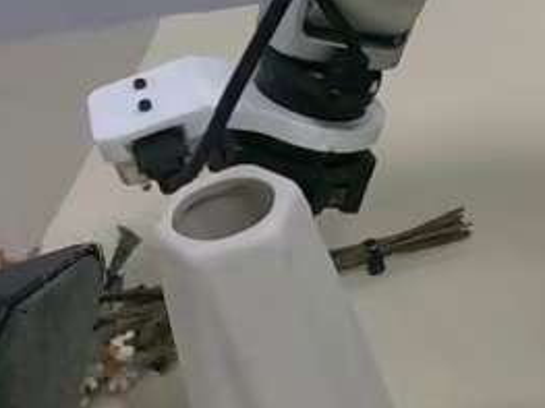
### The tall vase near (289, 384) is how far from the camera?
0.253 m

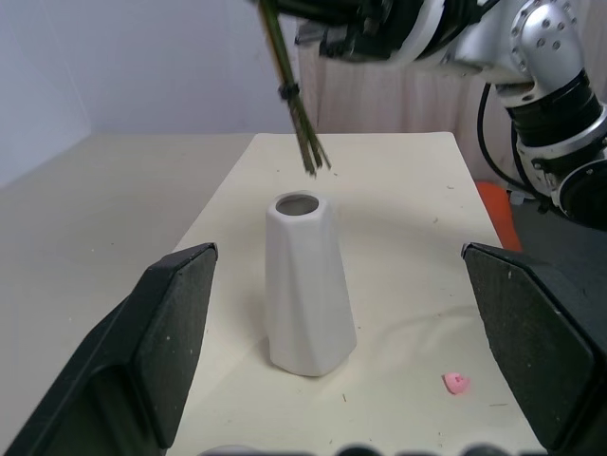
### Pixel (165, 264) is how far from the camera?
0.080 m

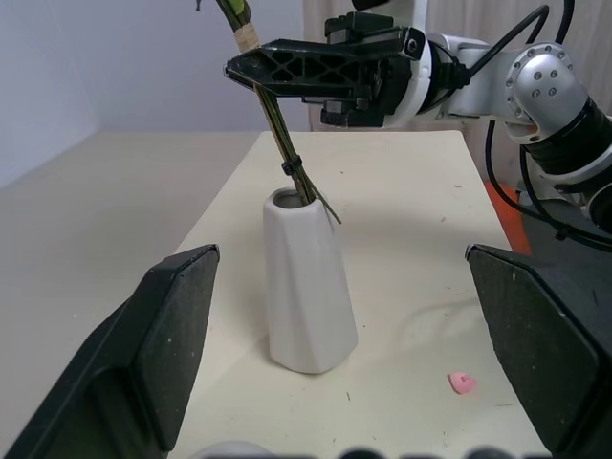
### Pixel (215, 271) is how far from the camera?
0.102 m

